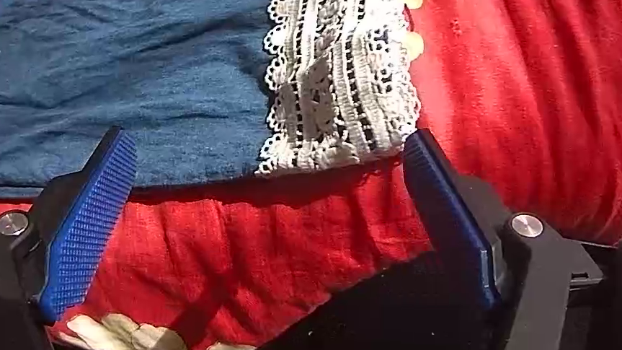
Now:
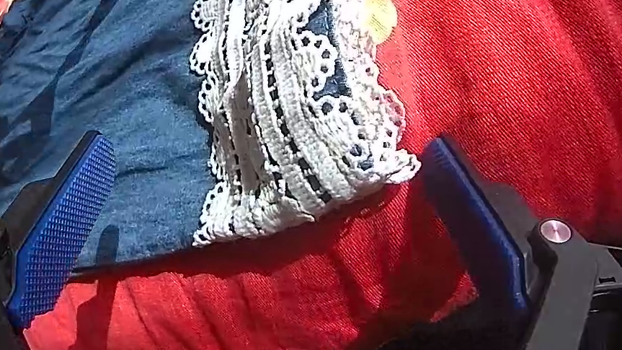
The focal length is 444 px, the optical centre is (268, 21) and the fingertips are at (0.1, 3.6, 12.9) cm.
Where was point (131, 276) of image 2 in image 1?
[169, 201]
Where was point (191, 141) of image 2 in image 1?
[253, 102]
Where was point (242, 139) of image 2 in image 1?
[308, 104]
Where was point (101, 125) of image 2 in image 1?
[167, 74]
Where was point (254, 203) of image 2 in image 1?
[317, 146]
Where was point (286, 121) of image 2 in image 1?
[358, 93]
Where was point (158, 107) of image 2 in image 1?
[225, 71]
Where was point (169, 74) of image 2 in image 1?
[242, 48]
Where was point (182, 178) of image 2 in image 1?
[241, 127]
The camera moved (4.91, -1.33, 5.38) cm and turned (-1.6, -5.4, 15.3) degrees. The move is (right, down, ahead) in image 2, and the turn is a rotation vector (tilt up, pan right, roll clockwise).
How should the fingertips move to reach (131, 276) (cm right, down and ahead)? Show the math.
Same point in image 1: (169, 201)
Lens distortion: too large to triangulate
Estimated depth ~ 15.1 cm
Right of the camera ~ -5.5 cm
Down from the camera ~ 10.3 cm
Offset = (right, down, depth) - fingertips = (-5.5, 10.3, 15.1) - (0.1, 3.6, 12.9) = (-5.6, 6.7, 2.2) cm
Between the fingers? no
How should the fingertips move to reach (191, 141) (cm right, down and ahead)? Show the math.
Same point in image 1: (253, 102)
Lens distortion: small
Corrected for the turn = (253, 102) rotated by (1.6, 5.4, -15.3) degrees = (315, 85)
Shift in x = 315 - 191 = 124 px
Pixels from centre = 315 - 268 = 47 px
Depth = (focal length * move right - pixels from centre * move ahead) / shift = (444 * 4.91 - 47 * 5.38) / 124 = (2180.04 - 252.86) / 124 = 1927.18 / 124 = 15.5 cm
Right of the camera ~ -2.8 cm
Down from the camera ~ 4.4 cm
Offset = (right, down, depth) - fingertips = (-2.8, 4.4, 15.5) - (0.1, 3.6, 12.9) = (-2.9, 0.8, 2.6) cm
Between the fingers? no
